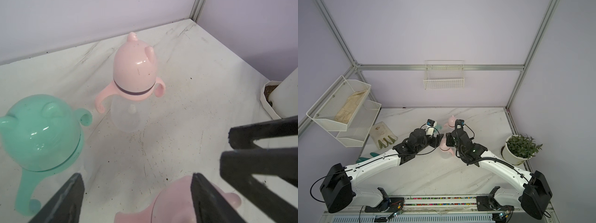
Prompt: Distance the end effector must still advance to draw level with the capped mint bottle near (42, 129), in inches?
Response: About 1.8 in.

Prompt: The capped pink bottle near (134, 71): offset from the fingertips, in the hand frame, in inches?
Response: Left: 0.3 in, then up: 0.7 in, then forward: 5.3 in.

Prompt: Tell me if the capped mint bottle near (42, 129) is further right than the fingers.
Response: Nope.

